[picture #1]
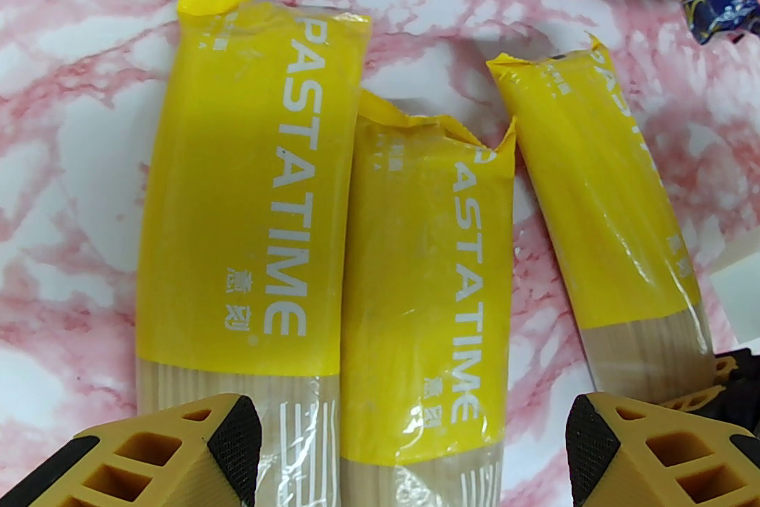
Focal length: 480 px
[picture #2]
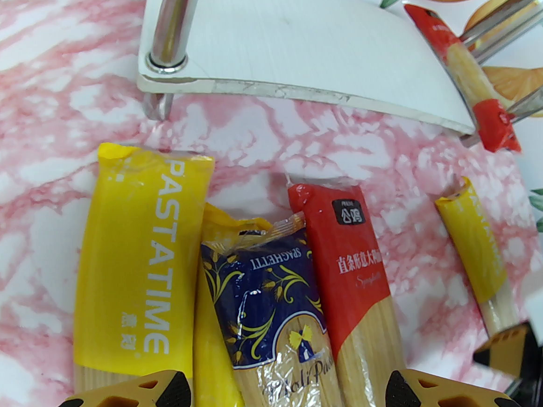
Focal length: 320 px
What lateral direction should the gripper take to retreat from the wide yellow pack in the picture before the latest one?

left

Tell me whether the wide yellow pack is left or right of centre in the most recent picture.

left

